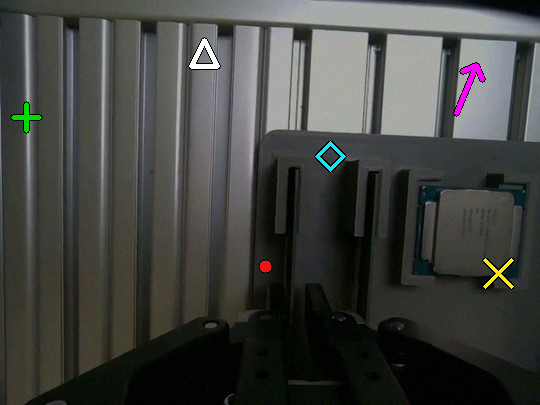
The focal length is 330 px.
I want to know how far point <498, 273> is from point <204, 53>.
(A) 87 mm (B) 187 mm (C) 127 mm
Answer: (B)
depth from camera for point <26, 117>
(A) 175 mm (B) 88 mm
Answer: (A)
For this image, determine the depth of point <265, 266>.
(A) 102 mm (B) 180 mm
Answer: (B)
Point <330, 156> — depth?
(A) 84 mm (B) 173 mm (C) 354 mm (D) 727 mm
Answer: (B)
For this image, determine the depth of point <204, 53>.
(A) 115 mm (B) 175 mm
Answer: (B)
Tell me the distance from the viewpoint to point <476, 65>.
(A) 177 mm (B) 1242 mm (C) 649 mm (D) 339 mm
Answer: (A)
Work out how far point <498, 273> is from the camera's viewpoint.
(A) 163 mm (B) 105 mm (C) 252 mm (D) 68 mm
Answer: (A)
